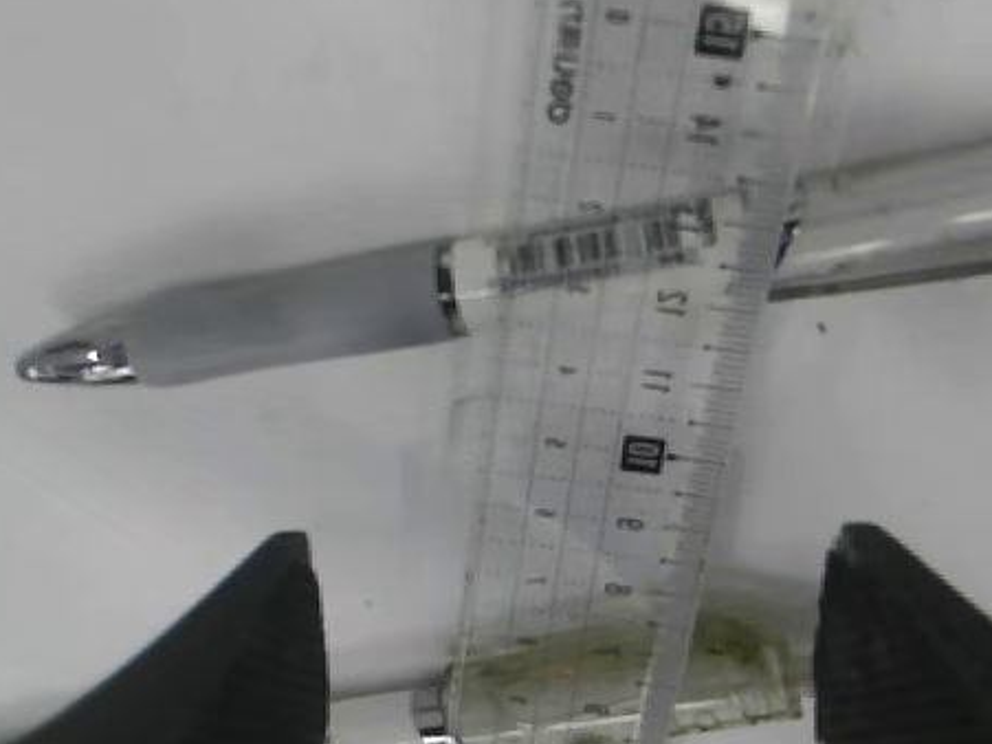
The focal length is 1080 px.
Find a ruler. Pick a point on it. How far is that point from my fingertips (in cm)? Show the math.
Where the fingertips would meet: at (563, 558), depth: about 12.1 cm
Ruler: at (674, 75), depth: about 11.7 cm
Forward = object depth - fingertip depth = 11.7 - 12.1 = -0.4 cm
Right of the fingertips: about 1.2 cm
Down from the fingertips: about -5.3 cm
Straight-line distance = sqrt(forward^2 + right^2 + down^2) = sqrt((-0.4)^2 + 1.2^2 + (-5.3)^2) = 5.4 cm
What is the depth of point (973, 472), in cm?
14.3
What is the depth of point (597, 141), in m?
0.121
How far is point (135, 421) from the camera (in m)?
0.144
